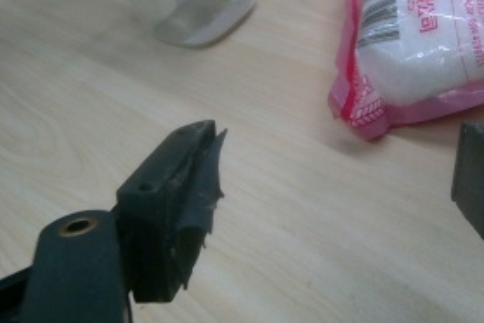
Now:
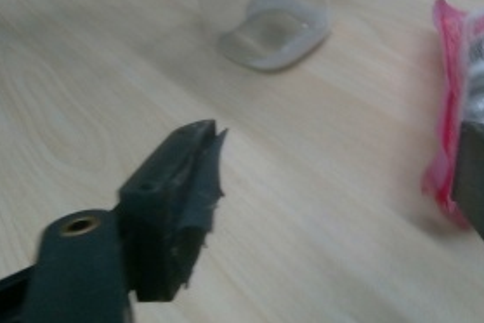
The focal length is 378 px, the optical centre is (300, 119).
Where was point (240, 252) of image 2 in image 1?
hidden
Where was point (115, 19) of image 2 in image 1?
[55, 25]
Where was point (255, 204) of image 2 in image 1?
hidden
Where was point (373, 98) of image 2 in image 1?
[296, 53]
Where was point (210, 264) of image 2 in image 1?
hidden
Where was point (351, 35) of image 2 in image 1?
[275, 4]
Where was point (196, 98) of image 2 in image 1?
[137, 80]
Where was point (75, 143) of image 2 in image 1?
[27, 136]
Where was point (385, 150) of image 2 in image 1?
[308, 93]
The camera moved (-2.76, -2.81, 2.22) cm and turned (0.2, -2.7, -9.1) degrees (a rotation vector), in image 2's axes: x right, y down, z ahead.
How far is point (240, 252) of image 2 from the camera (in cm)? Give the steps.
In image 1: hidden, so can't triangulate
Estimated depth ≈ 16.5 cm
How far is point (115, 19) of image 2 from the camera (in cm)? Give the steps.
In image 1: (55, 25)
Lens distortion: small
Corrected for the turn = (55, 25) rotated by (-0.2, 2.7, 9.1) degrees = (97, -6)
Disparity in y = -6 − 19 = -25 px
Pixels from centre = -6 − 119 = -125 px
Depth = (focal length × move down − pixels from centre × move ahead) ÷ disparity = (378 × (-2.81) − (-125) × 2.22) ÷ (-25) = (-1062.18 − (-277.5)) ÷ (-25) = -784.68 ÷ (-25) = 31.4 cm
